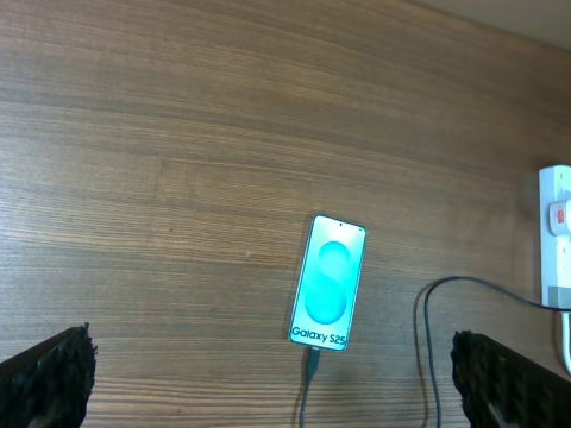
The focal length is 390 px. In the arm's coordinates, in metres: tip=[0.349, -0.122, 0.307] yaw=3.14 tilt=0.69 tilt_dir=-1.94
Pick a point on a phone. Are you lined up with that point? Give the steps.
Phone: at (334, 251)
Spot straight below the gripper: (191, 300)
Offset right in the picture ~ 0.159 m
Offset up in the picture ~ 0.055 m
Picture right, in the arm's axes = (cos(yaw), sin(yaw)) = (cos(3.14), sin(3.14)) = (-1.000, 0.002)
Picture up, in the arm's axes = (-sin(yaw), cos(yaw)) = (-0.002, -1.000)
Move = offset right * picture right + offset up * picture up = 0.159 * (-1.000, 0.002) + 0.055 * (-0.002, -1.000) = (-0.159, -0.055) m
Target = tip + move = (0.349, -0.122) + (-0.159, -0.055) = (0.190, -0.177) m
Distance to move = sqrt((-0.159)**2 + (-0.055)**2) = 0.168 m
Lined up (within 0.02 m)? 0.168 >= 0.02, so no
